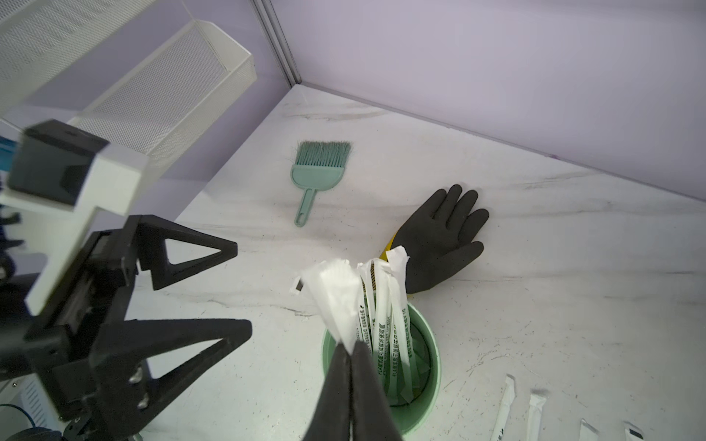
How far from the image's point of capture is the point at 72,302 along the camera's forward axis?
13.9 cm

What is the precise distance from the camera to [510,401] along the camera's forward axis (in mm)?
296

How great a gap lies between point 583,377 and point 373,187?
0.375 meters

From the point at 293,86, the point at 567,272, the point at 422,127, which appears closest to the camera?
the point at 567,272

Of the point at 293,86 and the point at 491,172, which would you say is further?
the point at 293,86

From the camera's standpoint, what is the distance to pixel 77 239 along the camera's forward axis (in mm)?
133

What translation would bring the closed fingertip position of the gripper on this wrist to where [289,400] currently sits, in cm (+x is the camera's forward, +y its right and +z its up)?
(25.7, -8.5, -19.4)

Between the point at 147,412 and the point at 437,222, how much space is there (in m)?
0.373

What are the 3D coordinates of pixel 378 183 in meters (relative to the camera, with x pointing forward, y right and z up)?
(0.482, 0.059, 0.058)

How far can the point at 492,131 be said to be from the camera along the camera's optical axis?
0.480m

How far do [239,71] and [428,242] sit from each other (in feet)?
1.394

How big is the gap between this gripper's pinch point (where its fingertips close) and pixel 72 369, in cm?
14.6

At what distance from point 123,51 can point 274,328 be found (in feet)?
1.633

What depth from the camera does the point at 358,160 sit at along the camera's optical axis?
20.38 inches

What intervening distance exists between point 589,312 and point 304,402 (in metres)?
0.395

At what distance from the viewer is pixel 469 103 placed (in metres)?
0.467

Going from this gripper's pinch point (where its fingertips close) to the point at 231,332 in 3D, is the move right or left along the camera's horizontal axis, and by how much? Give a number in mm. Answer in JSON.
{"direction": "left", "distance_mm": 77}

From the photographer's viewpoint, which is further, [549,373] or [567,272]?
[567,272]

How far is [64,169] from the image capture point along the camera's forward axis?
12.1 centimetres

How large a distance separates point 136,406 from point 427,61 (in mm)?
548

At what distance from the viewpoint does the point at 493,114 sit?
0.455 m

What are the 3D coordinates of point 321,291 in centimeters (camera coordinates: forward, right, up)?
(9.4, -1.0, -2.7)

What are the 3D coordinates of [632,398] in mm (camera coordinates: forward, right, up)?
(277, 318, -192)

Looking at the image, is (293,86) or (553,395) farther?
(293,86)

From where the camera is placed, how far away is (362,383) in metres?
0.072

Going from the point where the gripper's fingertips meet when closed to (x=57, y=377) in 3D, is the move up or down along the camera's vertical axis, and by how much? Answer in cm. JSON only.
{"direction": "down", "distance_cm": 2.5}

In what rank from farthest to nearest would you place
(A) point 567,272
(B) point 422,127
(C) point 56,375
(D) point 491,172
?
(B) point 422,127 > (D) point 491,172 > (A) point 567,272 > (C) point 56,375
